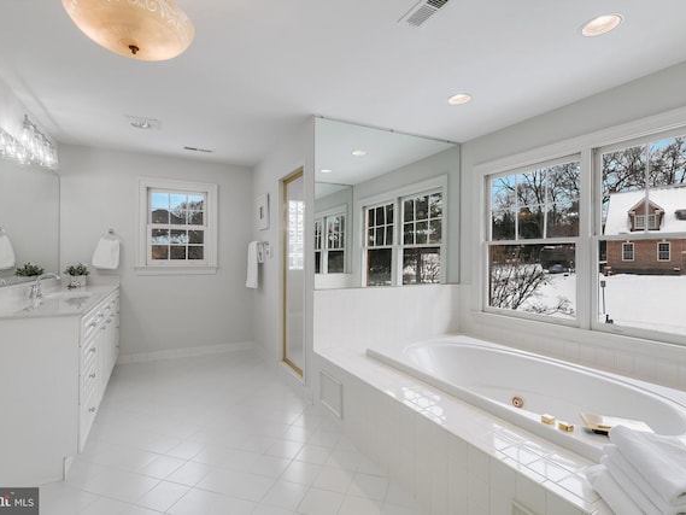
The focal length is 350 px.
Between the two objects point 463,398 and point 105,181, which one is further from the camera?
point 105,181

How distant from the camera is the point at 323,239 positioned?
293 centimetres

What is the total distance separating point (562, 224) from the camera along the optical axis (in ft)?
9.09

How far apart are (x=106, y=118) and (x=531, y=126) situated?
3561 millimetres

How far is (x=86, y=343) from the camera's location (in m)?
2.13

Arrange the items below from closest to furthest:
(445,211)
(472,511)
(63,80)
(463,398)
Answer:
1. (472,511)
2. (463,398)
3. (63,80)
4. (445,211)

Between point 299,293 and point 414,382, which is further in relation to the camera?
point 299,293

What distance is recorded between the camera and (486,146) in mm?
3279

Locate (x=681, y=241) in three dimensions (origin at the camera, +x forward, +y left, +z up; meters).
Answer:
(2.19, -2.10, 0.10)

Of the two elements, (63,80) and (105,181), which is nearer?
(63,80)

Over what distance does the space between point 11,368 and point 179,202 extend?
273 centimetres

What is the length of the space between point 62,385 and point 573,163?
368 cm

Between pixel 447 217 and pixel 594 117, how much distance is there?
137cm

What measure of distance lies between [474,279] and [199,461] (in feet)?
8.81

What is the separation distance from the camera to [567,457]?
136cm

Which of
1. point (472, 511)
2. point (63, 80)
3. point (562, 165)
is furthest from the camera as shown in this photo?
point (562, 165)

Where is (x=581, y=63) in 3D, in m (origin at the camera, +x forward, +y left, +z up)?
(2.08, -1.41, 1.15)

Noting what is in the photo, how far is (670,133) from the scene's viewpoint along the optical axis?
218cm

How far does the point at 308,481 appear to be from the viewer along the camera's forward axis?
1.90 meters

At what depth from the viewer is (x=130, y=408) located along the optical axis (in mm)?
2807

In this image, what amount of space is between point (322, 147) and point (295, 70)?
0.75 metres

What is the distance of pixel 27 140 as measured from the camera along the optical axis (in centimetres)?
261

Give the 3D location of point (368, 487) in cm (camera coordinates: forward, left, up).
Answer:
(185, -13, -121)
